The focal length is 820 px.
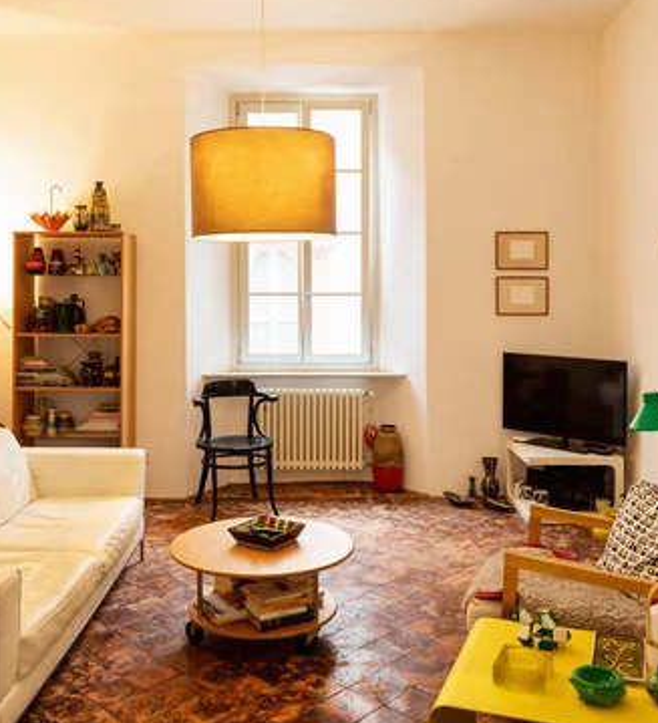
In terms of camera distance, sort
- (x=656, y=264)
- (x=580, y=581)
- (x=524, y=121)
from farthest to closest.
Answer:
(x=524, y=121) → (x=656, y=264) → (x=580, y=581)

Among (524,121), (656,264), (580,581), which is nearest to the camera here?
(580,581)

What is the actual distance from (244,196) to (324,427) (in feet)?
11.9

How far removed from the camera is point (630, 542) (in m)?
3.24

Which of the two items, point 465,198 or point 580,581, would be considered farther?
point 465,198

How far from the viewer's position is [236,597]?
3549 mm

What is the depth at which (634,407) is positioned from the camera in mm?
5458

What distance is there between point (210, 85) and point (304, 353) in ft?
7.32

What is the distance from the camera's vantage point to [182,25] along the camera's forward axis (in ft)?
19.1

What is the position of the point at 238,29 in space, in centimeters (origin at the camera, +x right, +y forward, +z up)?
(-65, 597, 237)

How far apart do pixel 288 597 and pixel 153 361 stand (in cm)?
306

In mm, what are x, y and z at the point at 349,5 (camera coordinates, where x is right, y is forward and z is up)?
(124, 5496, 2318)

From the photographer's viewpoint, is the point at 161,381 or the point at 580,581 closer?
the point at 580,581

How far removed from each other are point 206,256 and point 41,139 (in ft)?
4.82

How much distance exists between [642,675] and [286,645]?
1605 millimetres

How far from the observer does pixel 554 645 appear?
8.35ft

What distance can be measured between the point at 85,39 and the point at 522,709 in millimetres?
5521

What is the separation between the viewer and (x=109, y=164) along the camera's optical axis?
6.06m

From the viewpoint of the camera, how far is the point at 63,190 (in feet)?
19.9

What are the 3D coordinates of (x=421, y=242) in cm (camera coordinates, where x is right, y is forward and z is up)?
(68, 616, 87)

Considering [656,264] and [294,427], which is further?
[294,427]

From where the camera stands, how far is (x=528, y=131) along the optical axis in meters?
6.08

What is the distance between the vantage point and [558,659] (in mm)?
2525
